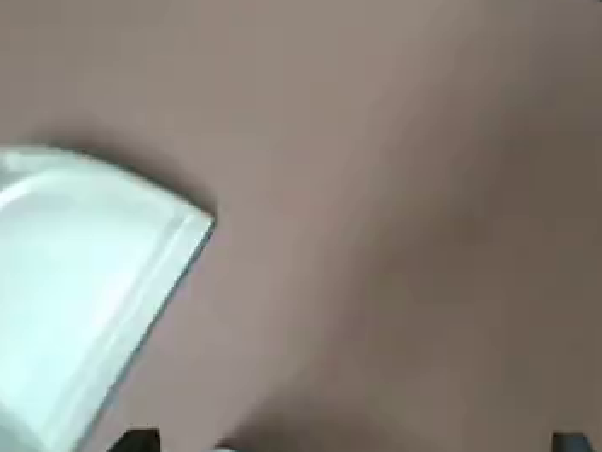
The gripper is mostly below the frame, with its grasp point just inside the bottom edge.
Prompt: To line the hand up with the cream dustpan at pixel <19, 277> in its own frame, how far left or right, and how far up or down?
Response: 11.1 in to the left, 1.2 in down.

